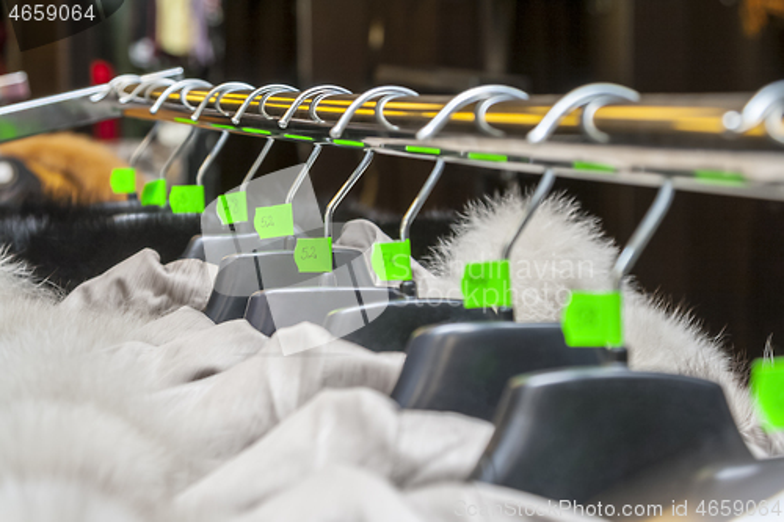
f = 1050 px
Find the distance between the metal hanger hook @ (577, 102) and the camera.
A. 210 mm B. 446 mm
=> B
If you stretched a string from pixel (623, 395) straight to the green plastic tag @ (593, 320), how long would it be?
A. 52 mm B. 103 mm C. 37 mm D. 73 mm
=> C
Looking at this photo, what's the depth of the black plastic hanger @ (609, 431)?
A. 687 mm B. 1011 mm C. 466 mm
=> C
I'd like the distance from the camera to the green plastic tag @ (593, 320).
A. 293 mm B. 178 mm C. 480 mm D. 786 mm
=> C
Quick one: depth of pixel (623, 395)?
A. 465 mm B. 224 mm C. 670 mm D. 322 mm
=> A
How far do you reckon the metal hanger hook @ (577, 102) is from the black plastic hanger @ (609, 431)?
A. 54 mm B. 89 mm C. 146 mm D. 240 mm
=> C
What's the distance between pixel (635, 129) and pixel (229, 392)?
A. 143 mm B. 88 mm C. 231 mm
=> C
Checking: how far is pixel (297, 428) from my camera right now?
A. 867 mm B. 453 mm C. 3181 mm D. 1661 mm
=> B
